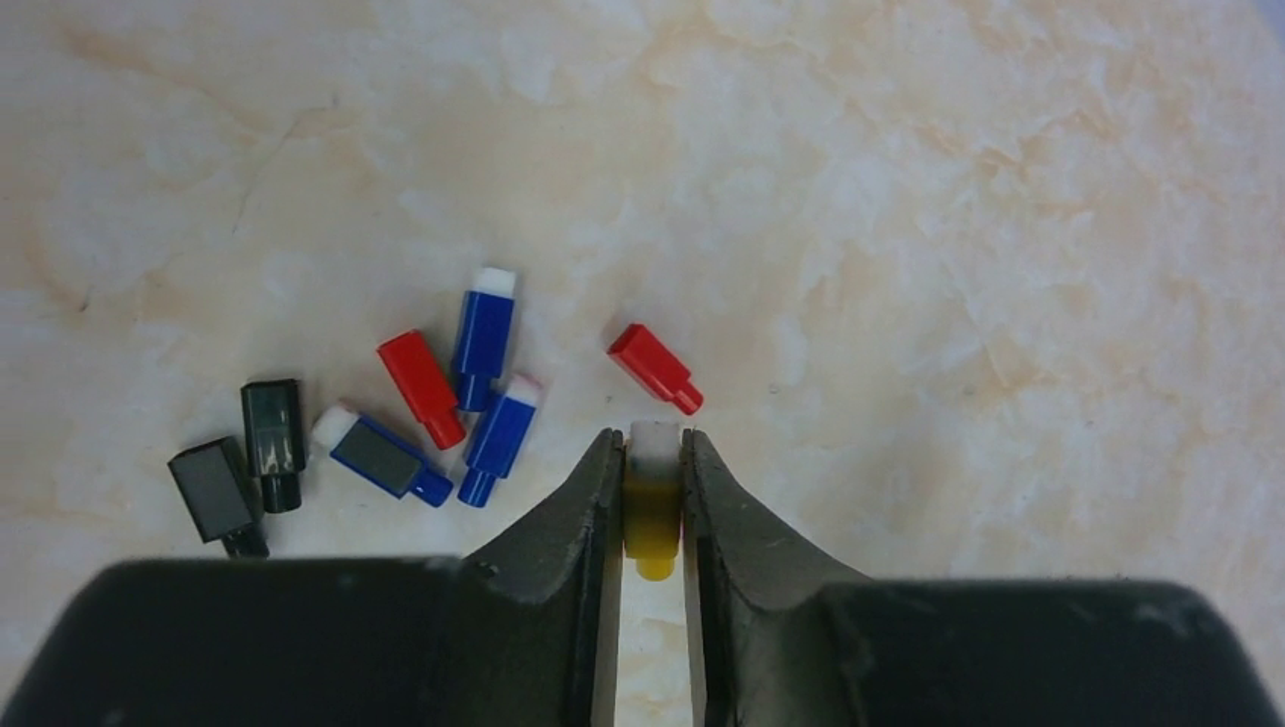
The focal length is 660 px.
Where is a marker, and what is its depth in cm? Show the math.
Location: (350, 435)
Opposite edges: (319, 418), (446, 497)
Size in the image = √((446 − 319)² + (497 − 418)²) = 150 px
Physical size ≈ 4.0 cm
Depth = focal length × physical size ÷ size in the image = 660 × 4.0 ÷ 150 = 17.6 cm
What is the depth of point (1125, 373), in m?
0.323
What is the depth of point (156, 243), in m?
0.160
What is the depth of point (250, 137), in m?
0.166
